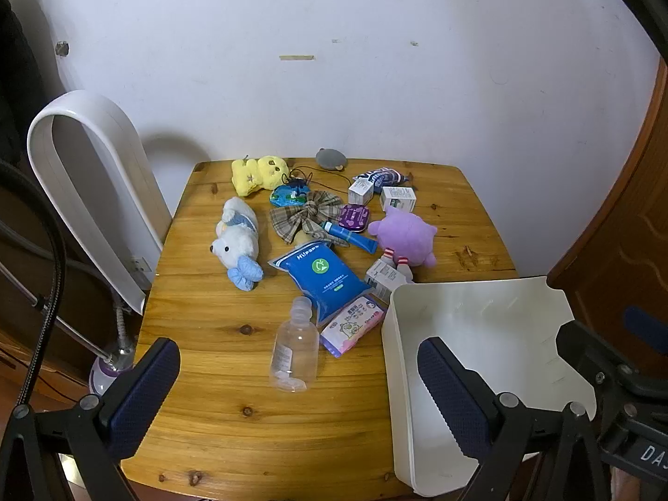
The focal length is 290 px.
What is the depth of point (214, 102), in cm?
55.3
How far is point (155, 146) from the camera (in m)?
0.623
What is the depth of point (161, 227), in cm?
48.7
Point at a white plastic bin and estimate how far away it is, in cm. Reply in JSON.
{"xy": [501, 328], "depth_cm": 36.5}
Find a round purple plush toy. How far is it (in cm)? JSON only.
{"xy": [405, 235], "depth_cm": 41.9}
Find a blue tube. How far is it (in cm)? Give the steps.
Pixel: (361, 242)
Edges: (323, 227), (377, 248)
Span in pixels = √((377 - 323)² + (248 - 227)²) = 58 px
Real span ≈ 9.5 cm
Depth = focal length × real span / span in pixels = 290 × 9.5 / 58 = 47.5 cm
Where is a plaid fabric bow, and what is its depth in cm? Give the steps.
Pixel: (322, 206)
Edges: (270, 218), (337, 218)
Span in pixels = 337 - 270 = 67 px
Real span ≈ 11.7 cm
Depth = focal length × real span / span in pixels = 290 × 11.7 / 67 = 50.6 cm
